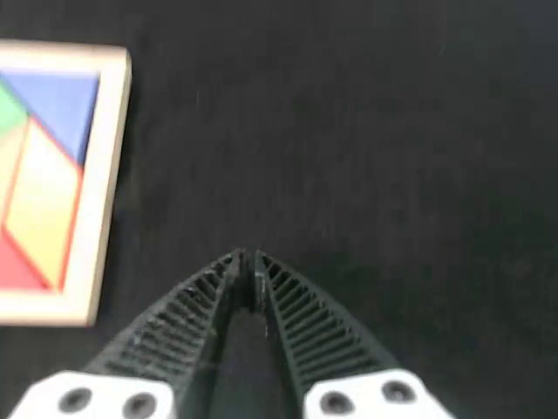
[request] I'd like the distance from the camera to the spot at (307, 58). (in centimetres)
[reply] 19.4 cm
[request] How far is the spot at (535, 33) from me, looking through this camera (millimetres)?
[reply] 212 mm
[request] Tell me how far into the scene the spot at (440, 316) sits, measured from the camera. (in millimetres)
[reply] 159 mm
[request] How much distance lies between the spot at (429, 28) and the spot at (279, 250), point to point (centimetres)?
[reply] 14.2 cm
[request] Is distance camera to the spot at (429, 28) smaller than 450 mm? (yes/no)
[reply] yes
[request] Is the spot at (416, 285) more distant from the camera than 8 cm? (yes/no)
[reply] yes
